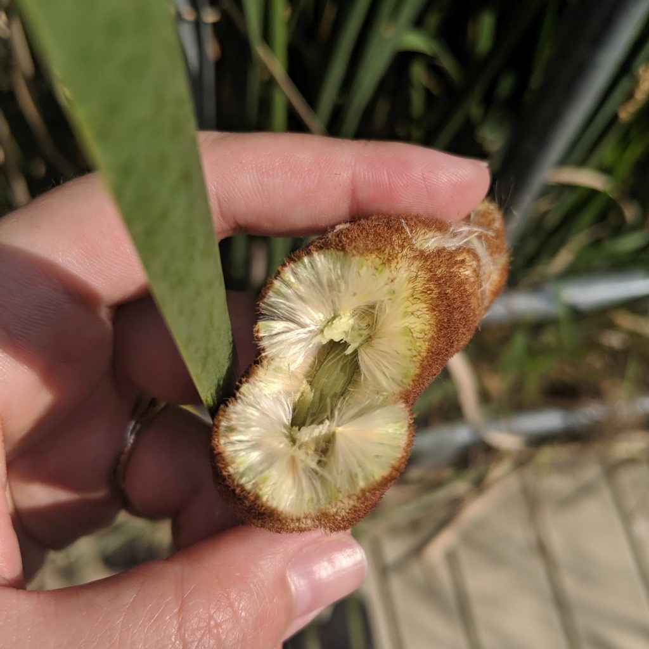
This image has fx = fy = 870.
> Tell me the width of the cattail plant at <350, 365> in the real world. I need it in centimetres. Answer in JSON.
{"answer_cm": 3.2}
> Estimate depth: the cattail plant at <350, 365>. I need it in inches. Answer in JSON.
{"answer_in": 6.5}
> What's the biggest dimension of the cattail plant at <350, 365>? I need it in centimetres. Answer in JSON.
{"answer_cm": 7.0}
